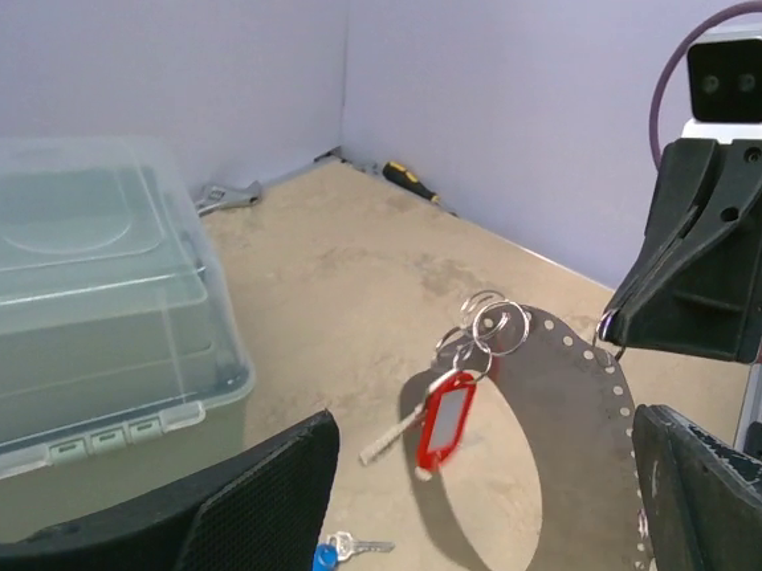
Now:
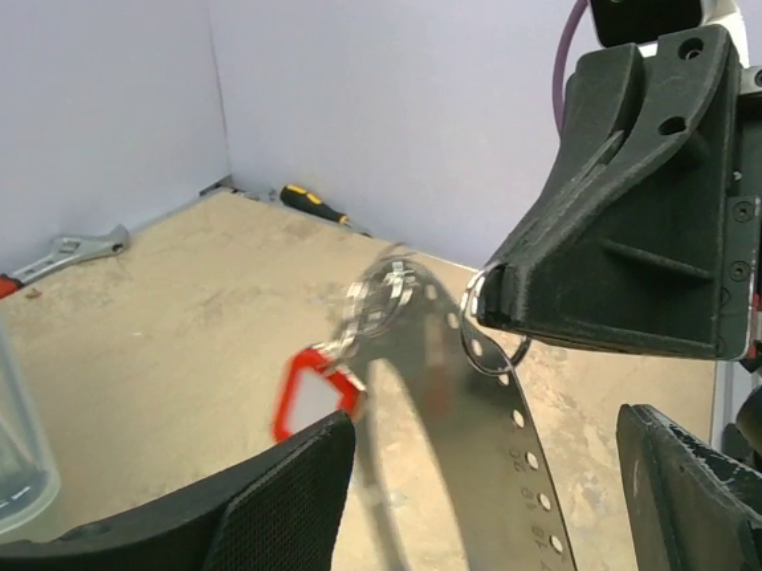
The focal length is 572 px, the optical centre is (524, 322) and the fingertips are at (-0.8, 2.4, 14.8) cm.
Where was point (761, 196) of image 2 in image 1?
out of view
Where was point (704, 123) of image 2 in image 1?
[753, 210]
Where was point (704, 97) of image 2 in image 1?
[754, 195]
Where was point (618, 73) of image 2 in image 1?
[701, 159]
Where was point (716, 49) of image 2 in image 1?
out of view
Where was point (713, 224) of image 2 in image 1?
[749, 275]
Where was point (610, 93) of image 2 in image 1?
[694, 174]
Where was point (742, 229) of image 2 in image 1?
out of view
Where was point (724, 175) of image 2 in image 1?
[761, 243]
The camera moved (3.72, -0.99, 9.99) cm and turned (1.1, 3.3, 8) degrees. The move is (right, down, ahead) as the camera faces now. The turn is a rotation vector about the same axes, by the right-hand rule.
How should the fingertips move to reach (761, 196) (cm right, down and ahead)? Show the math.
In image 1: out of view, so can't triangulate
Estimated depth ≈ 18.0 cm
Right of the camera = (x - centre x) × depth / focal length = (761 - 524) × 18.0 / 572 = 7.5 cm
Down from the camera = (y - centre y) × depth / focal length = (196 - 322) × 18.0 / 572 = -4.0 cm
From the fingertips = (right, down, depth) - fingertips = (7.5, -4.0, 18.0) - (-0.8, 2.4, 14.8) = (8.3, -6.4, 3.2) cm
Would closing now pinch that exact spot? no
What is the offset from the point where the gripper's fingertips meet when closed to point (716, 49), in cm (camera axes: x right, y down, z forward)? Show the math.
In image 1: out of view, so can't triangulate
Estimated depth ≈ 16.8 cm
Right of the camera = (x - centre x) × depth / focal length = (716 - 524) × 16.8 / 572 = 5.6 cm
Down from the camera = (y - centre y) × depth / focal length = (49 - 322) × 16.8 / 572 = -8.0 cm
From the fingertips = (right, down, depth) - fingertips = (5.6, -8.0, 16.8) - (-0.8, 2.4, 14.8) = (6.4, -10.4, 2.0) cm
Would closing now pinch that exact spot? no
